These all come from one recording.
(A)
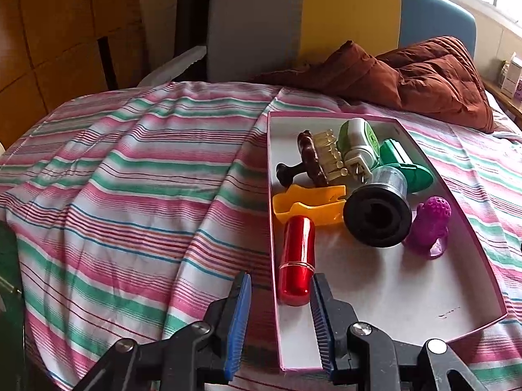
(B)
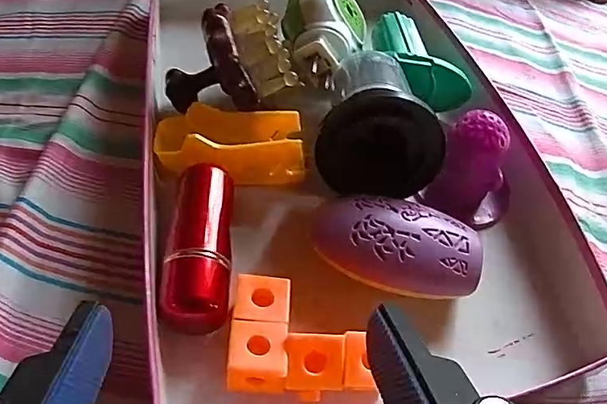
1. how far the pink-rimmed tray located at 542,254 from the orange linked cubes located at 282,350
Approximately 14.5 cm
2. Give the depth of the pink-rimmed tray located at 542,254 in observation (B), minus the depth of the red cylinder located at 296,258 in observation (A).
3.0 cm
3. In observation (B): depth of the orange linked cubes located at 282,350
Approximately 15.8 cm
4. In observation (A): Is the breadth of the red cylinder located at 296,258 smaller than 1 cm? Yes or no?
No
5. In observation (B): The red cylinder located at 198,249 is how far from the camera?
Approximately 18.1 cm
